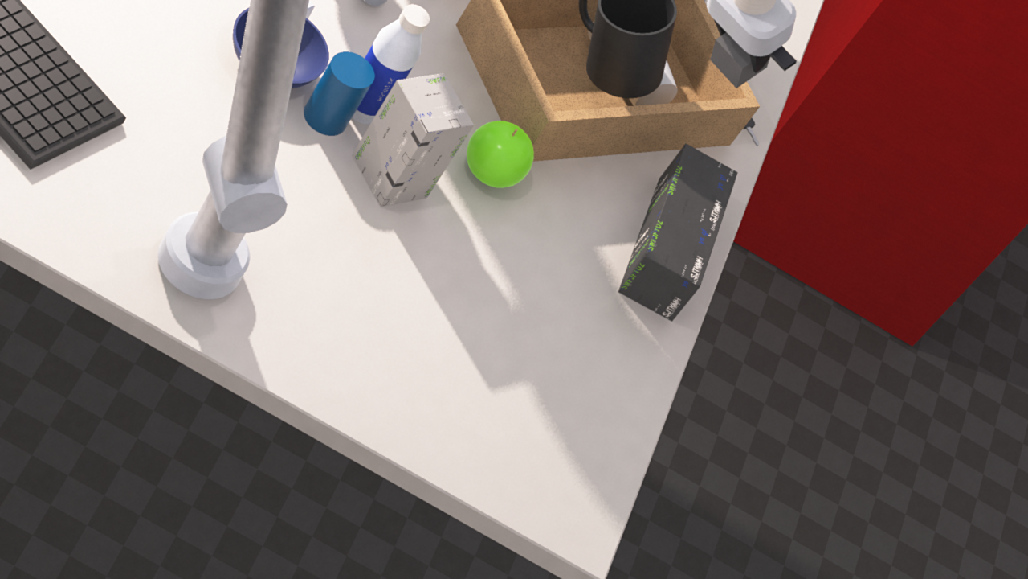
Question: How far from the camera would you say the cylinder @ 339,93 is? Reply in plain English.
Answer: 2.75 meters.

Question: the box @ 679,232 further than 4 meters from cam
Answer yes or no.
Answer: No

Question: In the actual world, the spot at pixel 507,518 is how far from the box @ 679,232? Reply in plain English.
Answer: roughly 0.42 meters

